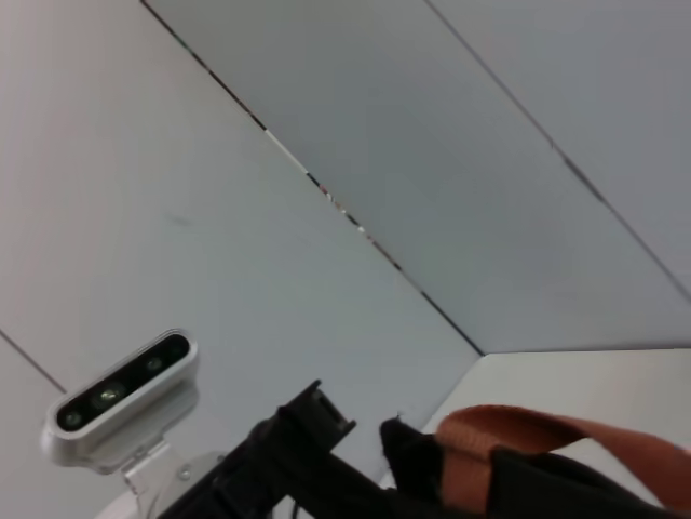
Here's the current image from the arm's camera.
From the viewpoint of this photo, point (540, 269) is 68.7 centimeters away.
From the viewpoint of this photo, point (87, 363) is 80.1 centimeters away.
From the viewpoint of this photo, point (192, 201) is 86.2 centimeters away.
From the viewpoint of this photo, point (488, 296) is 80.6 centimeters away.
